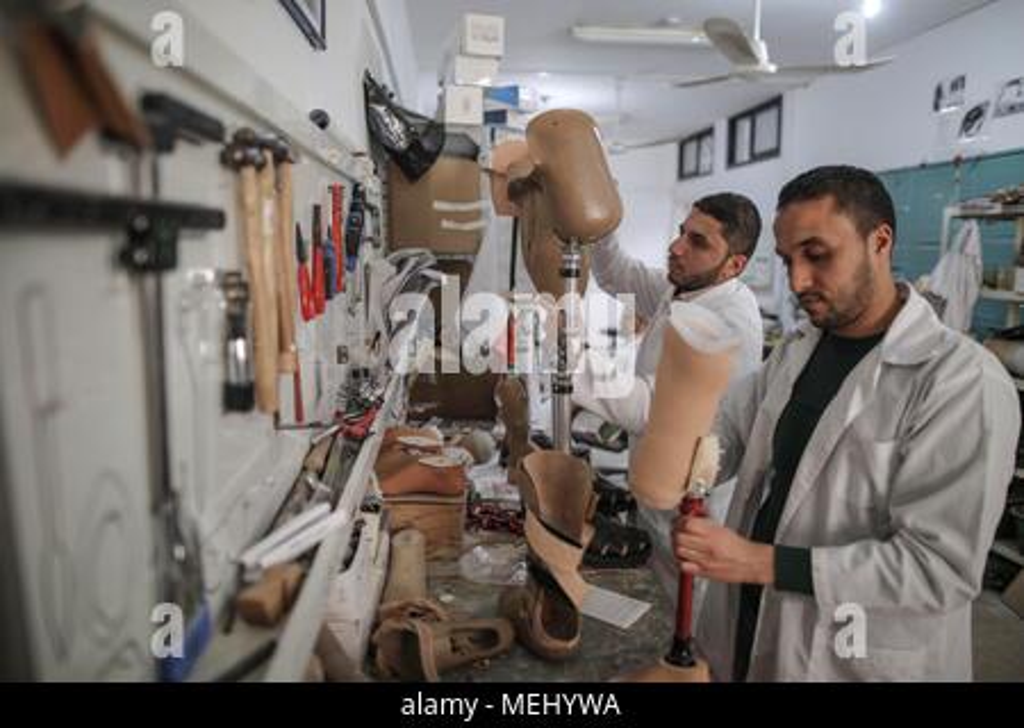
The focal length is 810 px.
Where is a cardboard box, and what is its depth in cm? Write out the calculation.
Location: (438, 208)
Edges: (390, 219), (481, 199)
Size in the image = √((481 − 390)² + (219 − 199)²) = 93 px
Physical size ≈ 29.5 cm
Distance from the camera = focal length × physical size ÷ size in the image = 810 × 29.5 ÷ 93 = 256.9 cm
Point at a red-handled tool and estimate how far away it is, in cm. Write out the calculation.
Location: (337, 233)
Edges: (335, 185), (340, 292)
Size in the image = √((340 − 335)² + (292 − 185)²) = 107 px
Physical size ≈ 18.3 cm
Distance from the camera = focal length × physical size ÷ size in the image = 810 × 18.3 ÷ 107 = 138.5 cm
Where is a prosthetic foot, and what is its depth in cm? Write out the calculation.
Location: (551, 556)
Edges: (544, 658), (560, 453)
Size in the image = √((560 − 544)² + (658 − 453)²) = 206 px
Physical size ≈ 28.8 cm
Distance from the camera = focal length × physical size ÷ size in the image = 810 × 28.8 ÷ 206 = 113.2 cm
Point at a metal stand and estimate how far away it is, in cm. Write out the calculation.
Location: (565, 349)
Edges: (560, 451), (572, 242)
Size in the image = √((572 − 560)² + (451 − 242)²) = 209 px
Physical size ≈ 37.2 cm
Distance from the camera = focal length × physical size ÷ size in the image = 810 × 37.2 ÷ 209 = 144.2 cm
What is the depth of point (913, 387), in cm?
108.9
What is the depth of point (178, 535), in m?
0.742
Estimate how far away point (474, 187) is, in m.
2.571
